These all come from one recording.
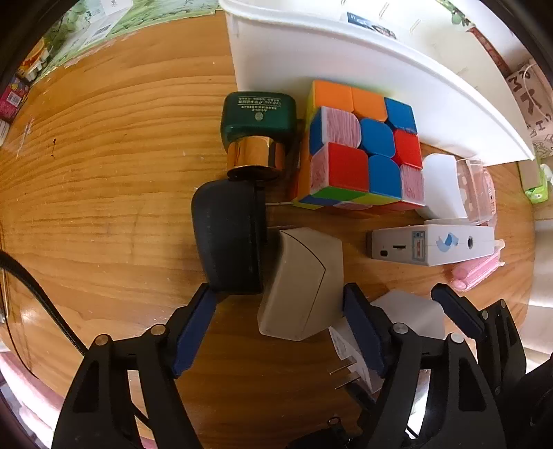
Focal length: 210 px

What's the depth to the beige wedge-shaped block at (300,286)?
approximately 4.0 inches
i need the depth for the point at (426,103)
approximately 3.2 inches
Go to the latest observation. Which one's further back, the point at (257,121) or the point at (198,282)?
the point at (198,282)
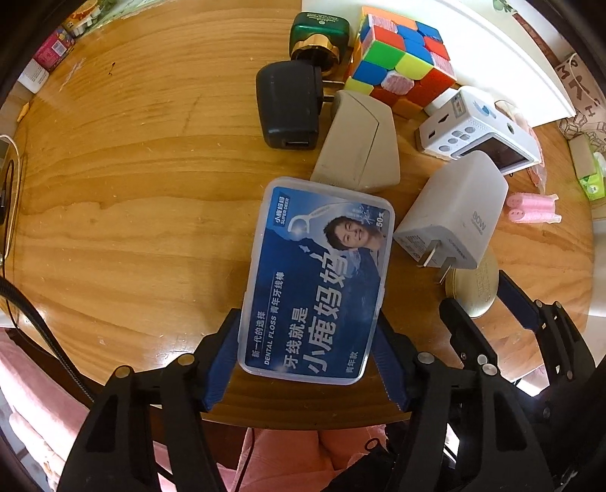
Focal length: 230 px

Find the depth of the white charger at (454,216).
approximately 3.2 inches
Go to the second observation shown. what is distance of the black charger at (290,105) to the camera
approximately 4.0 inches
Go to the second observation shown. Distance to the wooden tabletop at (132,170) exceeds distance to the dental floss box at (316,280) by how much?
approximately 0.9 inches
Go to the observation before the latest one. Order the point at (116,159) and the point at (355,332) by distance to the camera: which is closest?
the point at (355,332)
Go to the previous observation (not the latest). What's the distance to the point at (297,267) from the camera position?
approximately 4.0 inches
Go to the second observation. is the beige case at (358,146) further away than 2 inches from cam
yes
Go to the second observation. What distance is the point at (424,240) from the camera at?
approximately 4.0 inches
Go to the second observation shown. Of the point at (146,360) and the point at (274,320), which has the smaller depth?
the point at (274,320)
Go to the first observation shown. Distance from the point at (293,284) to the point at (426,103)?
approximately 5.0 inches
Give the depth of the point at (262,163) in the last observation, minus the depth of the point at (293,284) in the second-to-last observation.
1.0 inches
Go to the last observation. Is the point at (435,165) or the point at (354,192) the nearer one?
the point at (354,192)
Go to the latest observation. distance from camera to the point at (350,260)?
approximately 3.8 inches
